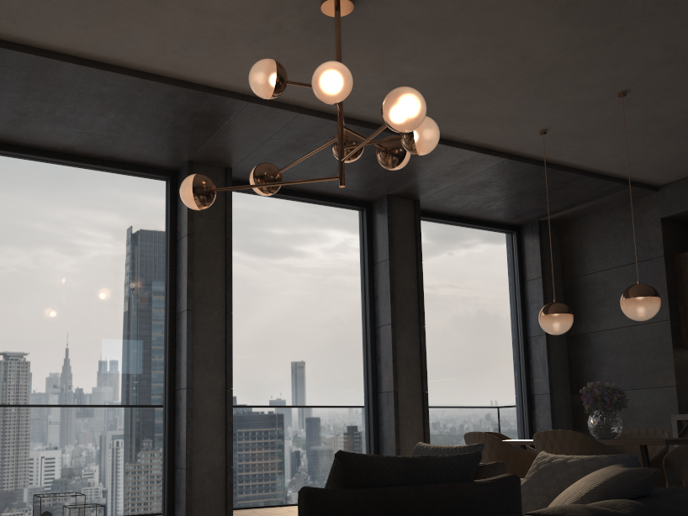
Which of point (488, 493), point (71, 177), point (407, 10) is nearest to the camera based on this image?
point (488, 493)

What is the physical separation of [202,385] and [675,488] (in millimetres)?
3616

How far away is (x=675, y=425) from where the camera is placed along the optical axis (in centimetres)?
651

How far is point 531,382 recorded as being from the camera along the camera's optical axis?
7685 millimetres

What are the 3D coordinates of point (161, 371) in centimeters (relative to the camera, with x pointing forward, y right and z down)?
(573, -143, 89)

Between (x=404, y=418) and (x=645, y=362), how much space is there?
7.72 ft

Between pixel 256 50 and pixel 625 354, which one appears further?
pixel 625 354

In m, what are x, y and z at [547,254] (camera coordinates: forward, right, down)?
(7.91, 2.13, -0.03)

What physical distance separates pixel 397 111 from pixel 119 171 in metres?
3.42

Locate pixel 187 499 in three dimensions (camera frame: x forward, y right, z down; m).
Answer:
(5.31, -1.16, 1.78)

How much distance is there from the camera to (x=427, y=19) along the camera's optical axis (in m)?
4.20

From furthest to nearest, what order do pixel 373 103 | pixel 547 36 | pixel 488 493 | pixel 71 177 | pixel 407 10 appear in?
pixel 71 177 → pixel 373 103 → pixel 547 36 → pixel 407 10 → pixel 488 493

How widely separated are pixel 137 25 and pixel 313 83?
1.28 meters

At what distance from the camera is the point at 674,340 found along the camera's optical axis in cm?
680

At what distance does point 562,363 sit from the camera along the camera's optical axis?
769cm

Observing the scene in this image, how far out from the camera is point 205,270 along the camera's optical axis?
230 inches

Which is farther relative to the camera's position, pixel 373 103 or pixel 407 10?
pixel 373 103

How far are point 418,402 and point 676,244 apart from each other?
2.84m

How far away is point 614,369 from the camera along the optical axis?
7.26m

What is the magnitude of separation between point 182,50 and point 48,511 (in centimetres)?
266

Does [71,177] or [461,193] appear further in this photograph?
[461,193]

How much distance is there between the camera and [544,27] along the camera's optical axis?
432cm

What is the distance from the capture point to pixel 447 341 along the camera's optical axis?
7.30 metres
